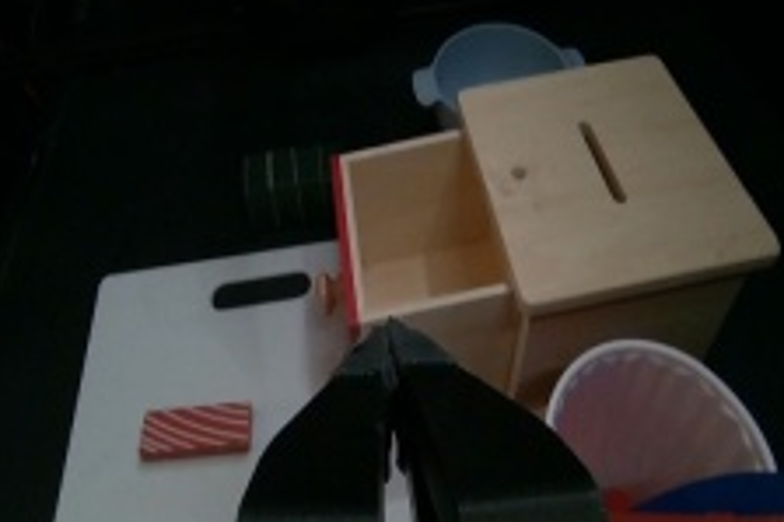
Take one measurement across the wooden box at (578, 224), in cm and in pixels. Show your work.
True span ≈ 23.9 cm
Opposite edges: (344, 296), (736, 176)
Span in the image = √((736 - 344)² + (296 - 176)²) = 410 px
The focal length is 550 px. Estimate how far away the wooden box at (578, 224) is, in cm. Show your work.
Distance = focal length × true span / span in the image = 550 × 23.9 / 410 = 32.1 cm
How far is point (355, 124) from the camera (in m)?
0.556
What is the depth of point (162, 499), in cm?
36.0
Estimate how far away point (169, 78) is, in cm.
62.7
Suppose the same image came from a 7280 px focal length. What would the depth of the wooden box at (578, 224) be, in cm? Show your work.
Distance = focal length × true span / span in the image = 7280 × 23.9 / 410 = 424.4 cm
